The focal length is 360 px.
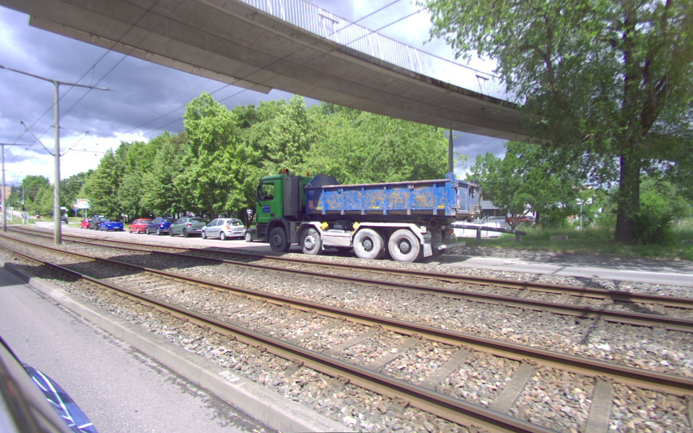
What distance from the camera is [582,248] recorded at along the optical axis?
45.6ft

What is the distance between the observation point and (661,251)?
1233 centimetres

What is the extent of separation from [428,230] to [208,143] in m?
24.8

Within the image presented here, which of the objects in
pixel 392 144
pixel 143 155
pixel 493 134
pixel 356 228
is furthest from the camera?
pixel 143 155

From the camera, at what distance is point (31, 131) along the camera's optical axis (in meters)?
21.8

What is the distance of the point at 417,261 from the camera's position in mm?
9757

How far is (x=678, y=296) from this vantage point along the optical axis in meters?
5.68

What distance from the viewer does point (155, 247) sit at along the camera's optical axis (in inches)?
727

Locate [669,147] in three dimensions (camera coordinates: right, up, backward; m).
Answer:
(11.11, 2.22, -12.18)

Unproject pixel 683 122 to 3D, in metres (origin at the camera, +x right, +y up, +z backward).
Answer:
(11.54, 3.03, -12.13)

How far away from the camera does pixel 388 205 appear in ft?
37.5

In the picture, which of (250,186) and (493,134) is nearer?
(493,134)

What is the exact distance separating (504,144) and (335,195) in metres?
47.8

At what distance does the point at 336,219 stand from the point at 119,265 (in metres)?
7.42

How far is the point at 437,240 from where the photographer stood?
10.6m

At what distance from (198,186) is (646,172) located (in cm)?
2940

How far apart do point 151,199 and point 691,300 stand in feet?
139

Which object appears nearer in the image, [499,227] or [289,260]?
[289,260]

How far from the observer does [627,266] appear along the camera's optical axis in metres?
10.5

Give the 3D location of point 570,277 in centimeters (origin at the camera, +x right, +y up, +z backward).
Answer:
(461, -121, -725)

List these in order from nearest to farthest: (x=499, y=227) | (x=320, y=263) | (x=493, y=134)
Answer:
(x=320, y=263)
(x=499, y=227)
(x=493, y=134)

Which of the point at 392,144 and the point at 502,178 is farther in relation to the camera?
the point at 502,178

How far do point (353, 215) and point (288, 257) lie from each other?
2827 millimetres
